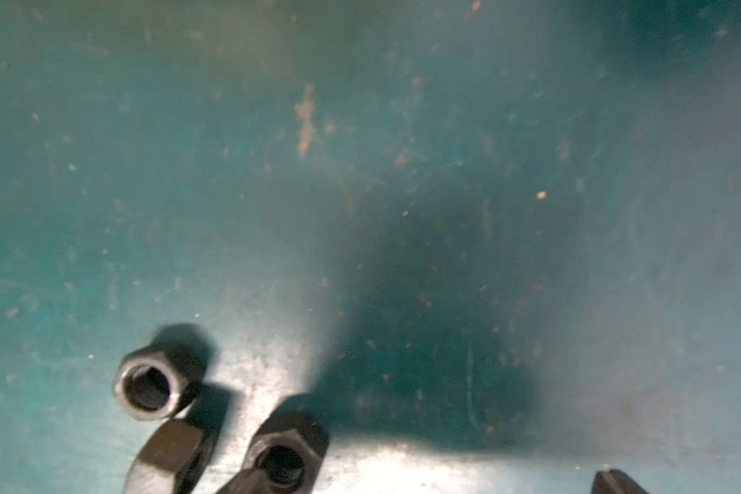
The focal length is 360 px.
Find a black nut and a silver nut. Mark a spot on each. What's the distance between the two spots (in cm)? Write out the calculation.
Black nut: pixel (157, 385), depth ≈ 10.6 cm
Silver nut: pixel (164, 474), depth ≈ 9.0 cm
Offset across the image ≈ 2.1 cm
Depth offset = 10.6 - 9.0 = 1.6 cm
Straight-line distance = √(offset across the image² + depth offset²) = √(2.1² + 1.6²) = 2.6 cm
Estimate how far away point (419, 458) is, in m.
0.114
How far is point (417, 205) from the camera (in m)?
0.105
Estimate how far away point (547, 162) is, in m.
0.105
